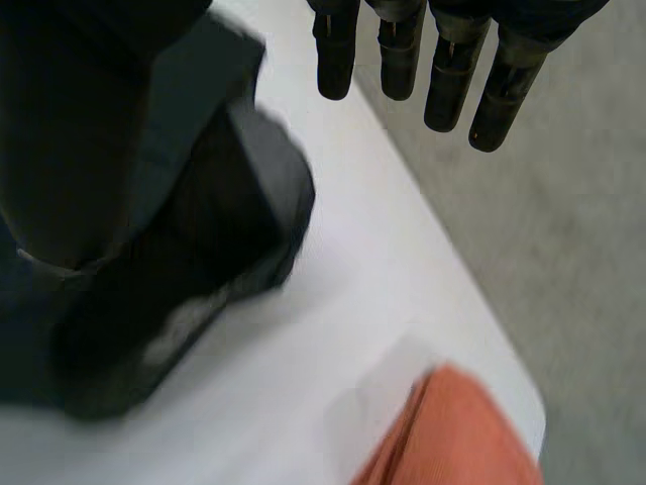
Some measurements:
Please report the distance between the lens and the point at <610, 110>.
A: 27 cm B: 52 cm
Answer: B: 52 cm
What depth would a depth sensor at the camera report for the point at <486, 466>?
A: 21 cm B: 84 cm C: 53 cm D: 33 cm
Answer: D: 33 cm
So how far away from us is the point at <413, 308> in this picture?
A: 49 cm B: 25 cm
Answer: A: 49 cm
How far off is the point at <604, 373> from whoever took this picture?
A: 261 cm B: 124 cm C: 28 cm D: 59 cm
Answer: D: 59 cm
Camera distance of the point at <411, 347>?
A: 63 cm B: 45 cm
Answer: B: 45 cm
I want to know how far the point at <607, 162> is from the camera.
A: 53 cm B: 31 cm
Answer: A: 53 cm
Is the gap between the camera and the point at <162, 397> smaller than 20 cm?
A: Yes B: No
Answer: B: No
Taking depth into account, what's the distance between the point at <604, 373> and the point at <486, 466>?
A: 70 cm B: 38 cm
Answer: B: 38 cm
